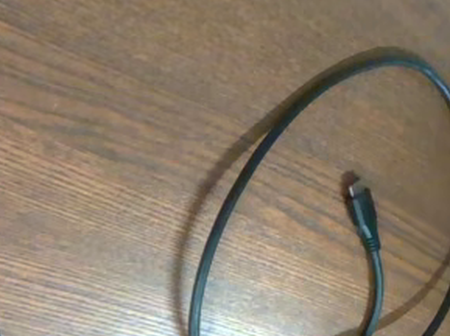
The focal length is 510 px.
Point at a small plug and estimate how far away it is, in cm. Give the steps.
Location: (358, 195)
Opposite edges: (353, 180), (375, 251)
Size in the image = √((375 − 353)² + (251 − 180)²) = 74 px
Physical size ≈ 4.6 cm
Depth = focal length × physical size ÷ size in the image = 510 × 4.6 ÷ 74 = 31.7 cm
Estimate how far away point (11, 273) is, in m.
0.216
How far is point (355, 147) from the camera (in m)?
0.298
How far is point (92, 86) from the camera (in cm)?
22.4
